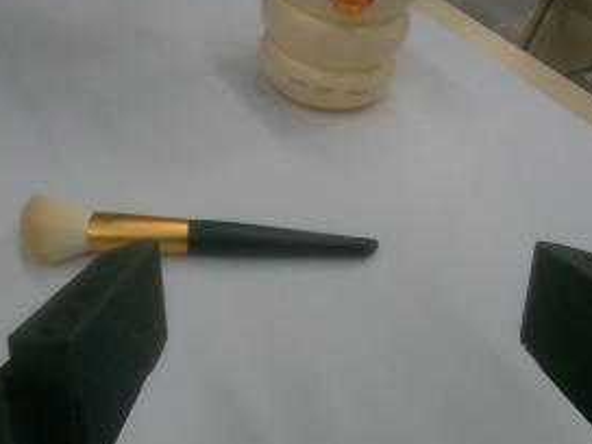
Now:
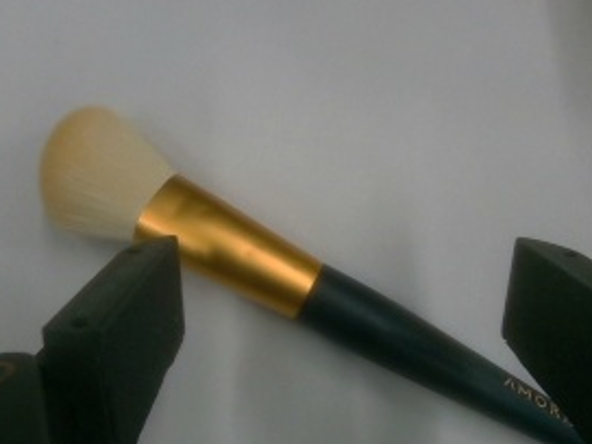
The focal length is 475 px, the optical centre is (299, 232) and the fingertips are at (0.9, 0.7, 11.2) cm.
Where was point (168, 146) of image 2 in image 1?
[83, 204]
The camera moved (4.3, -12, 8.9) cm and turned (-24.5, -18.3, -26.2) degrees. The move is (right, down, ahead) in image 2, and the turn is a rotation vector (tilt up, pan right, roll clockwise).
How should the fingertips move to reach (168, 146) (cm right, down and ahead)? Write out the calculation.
In image 1: (83, 204)
Lens distortion: small
With the camera's turn undone = (83, 204) rotated by (24.5, 18.3, 26.2) degrees = (310, -71)
Disparity in y = -71 - 146 = -217 px
Pixels from centre = -71 - 232 = -303 px
Depth = (focal length × move down - pixels from centre × move ahead) / disparity = (475 × (-12) - (-303) × 8.9) / (-217) = (-5700 - (-2696.7)) / (-217) = -3003.3 / (-217) = 13.8 cm
Right of the camera = (x - centre x) × depth / focal length = (168 - 299) × 13.8 / 475 = -3.8 cm
Down from the camera = (y - centre y) × depth / focal length = (146 - 232) × 13.8 / 475 = -2.5 cm
Offset = (right, down, depth) - fingertips = (-3.8, -2.5, 13.8) - (0.9, 0.7, 11.2) = (-4.7, -3.2, 2.6) cm
Would the fingertips close on that exact spot? no
